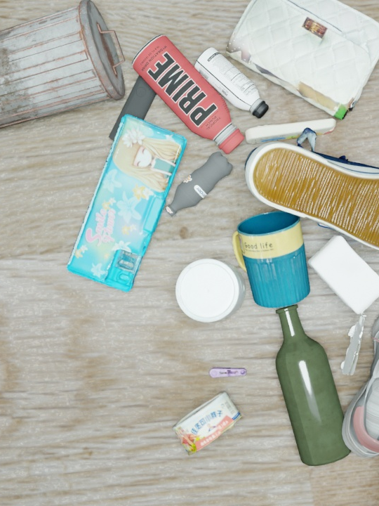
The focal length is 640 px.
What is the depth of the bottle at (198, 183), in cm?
89.0
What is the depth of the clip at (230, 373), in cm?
88.5
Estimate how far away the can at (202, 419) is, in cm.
85.2
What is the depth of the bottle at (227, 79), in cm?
89.2
